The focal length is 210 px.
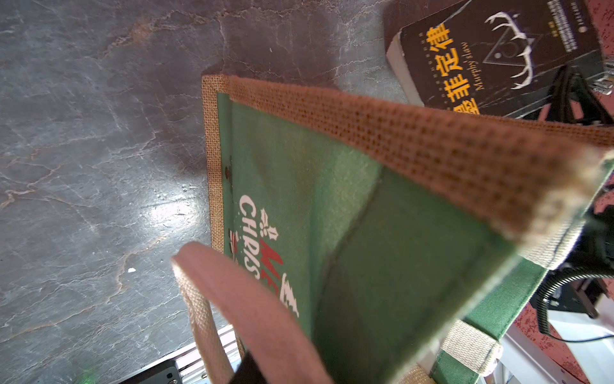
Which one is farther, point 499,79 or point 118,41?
point 499,79

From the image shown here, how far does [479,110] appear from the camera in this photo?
25.7 cm

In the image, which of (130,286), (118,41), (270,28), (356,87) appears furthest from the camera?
(356,87)

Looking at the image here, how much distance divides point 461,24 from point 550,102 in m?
0.138

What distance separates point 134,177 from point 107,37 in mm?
104

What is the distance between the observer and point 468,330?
19.3cm

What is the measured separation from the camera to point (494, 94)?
25.6 centimetres

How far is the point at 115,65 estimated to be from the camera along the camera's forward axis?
0.167 metres

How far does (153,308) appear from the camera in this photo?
26.0 centimetres

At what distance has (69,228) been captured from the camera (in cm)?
19.0

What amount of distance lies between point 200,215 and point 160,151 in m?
0.077

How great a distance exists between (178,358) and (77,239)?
21.8 cm

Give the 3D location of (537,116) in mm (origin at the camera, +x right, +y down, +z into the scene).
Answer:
(285, -84, 263)

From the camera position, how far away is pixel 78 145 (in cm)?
17.3

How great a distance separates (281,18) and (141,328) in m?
0.365

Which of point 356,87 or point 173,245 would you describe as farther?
point 356,87

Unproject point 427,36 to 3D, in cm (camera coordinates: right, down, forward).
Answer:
(14.7, -17.2, 25.7)

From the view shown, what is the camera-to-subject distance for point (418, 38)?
25.9 cm

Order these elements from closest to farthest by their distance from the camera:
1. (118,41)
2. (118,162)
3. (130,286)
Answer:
(118,41), (118,162), (130,286)

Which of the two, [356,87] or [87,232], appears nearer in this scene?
[87,232]

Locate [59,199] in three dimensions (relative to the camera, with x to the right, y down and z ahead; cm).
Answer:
(-20.4, 0.7, 17.9)

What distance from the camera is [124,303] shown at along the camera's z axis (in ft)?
0.785

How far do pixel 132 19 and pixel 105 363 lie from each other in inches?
13.51
